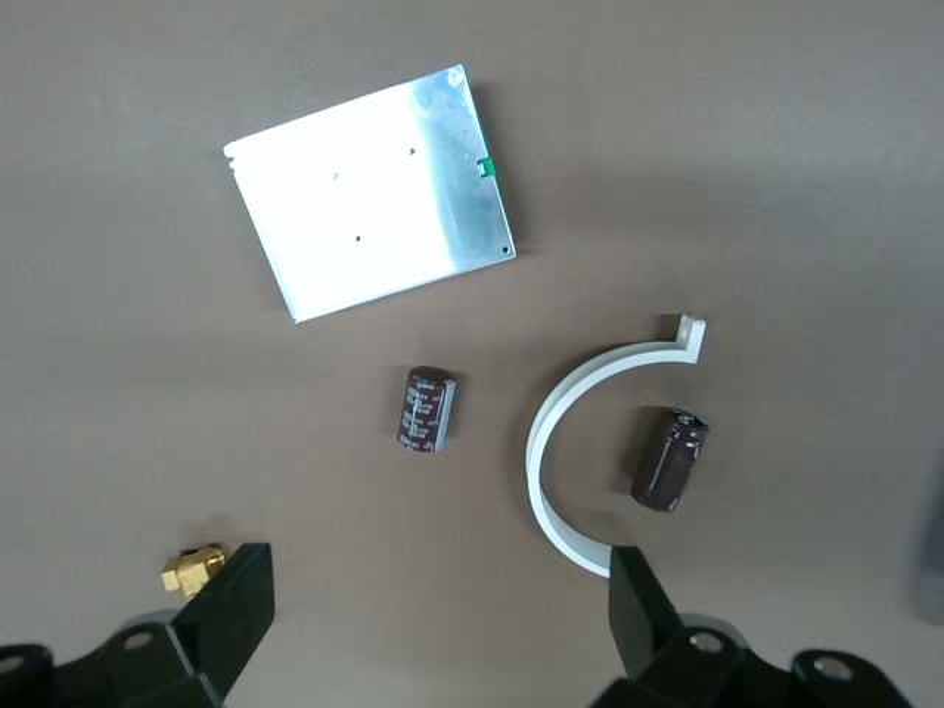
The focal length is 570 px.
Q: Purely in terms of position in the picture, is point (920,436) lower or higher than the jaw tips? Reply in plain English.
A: Point (920,436) is higher in the picture.
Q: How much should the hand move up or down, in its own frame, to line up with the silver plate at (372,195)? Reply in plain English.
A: Shift 13.6 cm up to line up.
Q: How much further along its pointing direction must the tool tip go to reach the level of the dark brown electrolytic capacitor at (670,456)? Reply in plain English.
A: Approx. 18.8 cm.
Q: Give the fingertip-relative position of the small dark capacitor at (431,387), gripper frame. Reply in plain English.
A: It's 1.7 cm to the left, 3.1 cm up and 18.0 cm forward.
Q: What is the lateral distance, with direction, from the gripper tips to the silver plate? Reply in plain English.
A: For the silver plate: 4.4 cm to the left.
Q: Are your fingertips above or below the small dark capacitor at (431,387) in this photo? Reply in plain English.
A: The fingertips appear below the small dark capacitor at (431,387) in the photo.
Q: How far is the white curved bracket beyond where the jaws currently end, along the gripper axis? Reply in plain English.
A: Estimated 21.7 cm.
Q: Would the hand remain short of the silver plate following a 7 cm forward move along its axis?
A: yes
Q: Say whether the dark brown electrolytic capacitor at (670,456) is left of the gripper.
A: no
